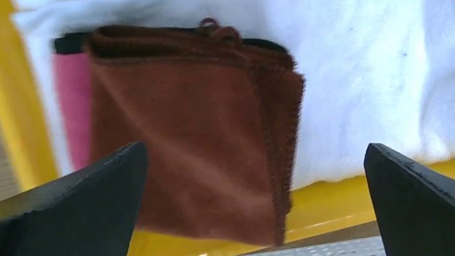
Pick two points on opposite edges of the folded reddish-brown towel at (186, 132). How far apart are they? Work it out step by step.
Actual size: about 15.0 cm
Edges: (175, 235), (199, 23)
Apparent size = sqrt((199 - 175)^2 + (235 - 23)^2) = 213 px
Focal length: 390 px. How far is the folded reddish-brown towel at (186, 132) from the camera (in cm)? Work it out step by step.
Depth = focal length * actual size / apparent size = 390 * 15.0 / 213 = 27.5 cm
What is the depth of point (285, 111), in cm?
24.7
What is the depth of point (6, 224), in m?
0.07
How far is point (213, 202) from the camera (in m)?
0.26
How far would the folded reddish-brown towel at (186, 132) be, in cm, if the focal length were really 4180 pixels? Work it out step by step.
Depth = focal length * actual size / apparent size = 4180 * 15.0 / 213 = 294.4 cm
